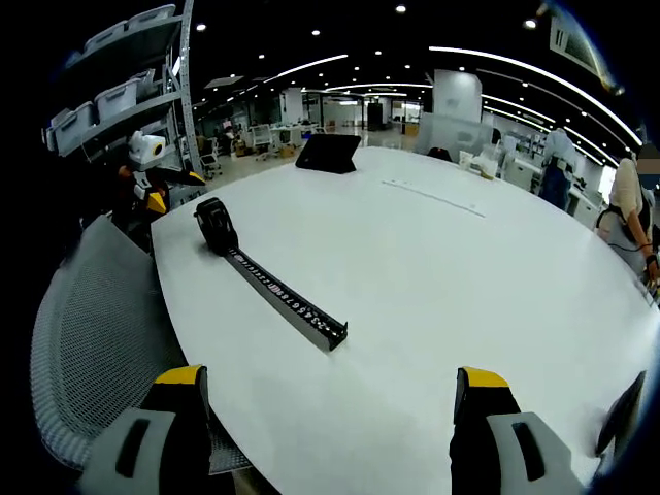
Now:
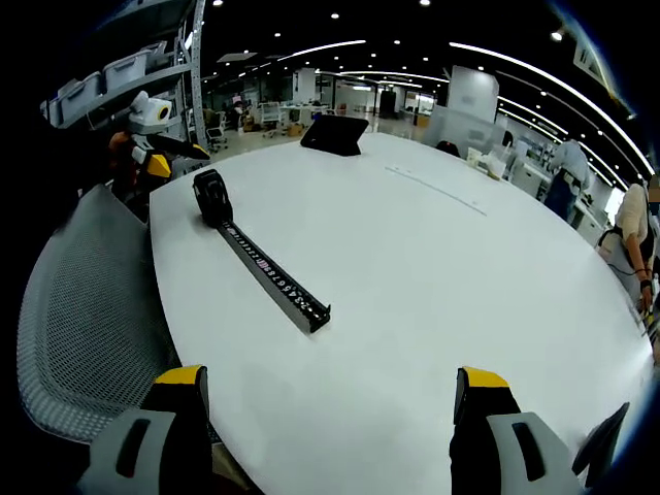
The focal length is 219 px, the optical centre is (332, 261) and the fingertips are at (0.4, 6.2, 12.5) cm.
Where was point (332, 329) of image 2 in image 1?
[349, 345]
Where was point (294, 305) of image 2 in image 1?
[311, 326]
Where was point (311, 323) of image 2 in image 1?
[330, 341]
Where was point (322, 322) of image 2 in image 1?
[340, 339]
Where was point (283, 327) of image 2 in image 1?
[301, 347]
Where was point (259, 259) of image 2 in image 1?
[270, 284]
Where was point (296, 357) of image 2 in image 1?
[315, 374]
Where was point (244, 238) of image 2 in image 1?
[253, 264]
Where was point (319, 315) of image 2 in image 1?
[337, 333]
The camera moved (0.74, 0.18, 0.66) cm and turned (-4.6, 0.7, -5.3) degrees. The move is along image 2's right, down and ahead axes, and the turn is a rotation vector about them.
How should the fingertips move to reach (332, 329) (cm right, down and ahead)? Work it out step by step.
In image 1: (349, 345)
Lens distortion: small
With the camera's turn undone = (349, 345) rotated by (4.6, -0.7, 5.3) degrees = (339, 326)
Disparity in x = 339 - 332 = 7 px, too small to triangulate
Depth by eye ≈ 20.3 cm
Right of the camera ≈ 0.0 cm
Down from the camera ≈ 6.5 cm
From the fingertips = (right, down, depth) - fingertips = (0.0, 6.5, 20.3) - (0.4, 6.2, 12.5) = (-0.4, 0.3, 7.8) cm
Would the fingertips close on that exact spot? no
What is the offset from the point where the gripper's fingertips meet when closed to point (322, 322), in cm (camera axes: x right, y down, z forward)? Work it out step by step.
In image 1: (340, 339)
Lens distortion: small
With the camera's turn undone = (340, 339) rotated by (4.6, -0.7, 5.3) degrees = (331, 320)
Disparity in x = 331 - 322 = 9 px, too small to triangulate
Depth by eye ≈ 19.9 cm
Right of the camera ≈ -0.9 cm
Down from the camera ≈ 5.7 cm
From the fingertips = (right, down, depth) - fingertips = (-0.9, 5.7, 19.9) - (0.4, 6.2, 12.5) = (-1.3, -0.5, 7.4) cm
Would the fingertips close on that exact spot? no
